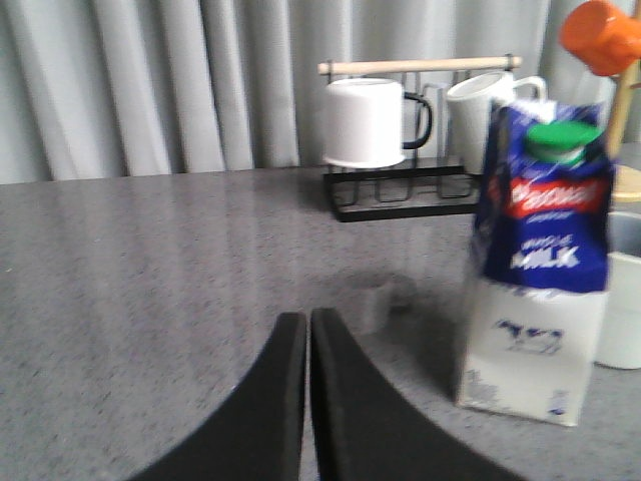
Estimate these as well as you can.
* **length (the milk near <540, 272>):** 0.20 meters
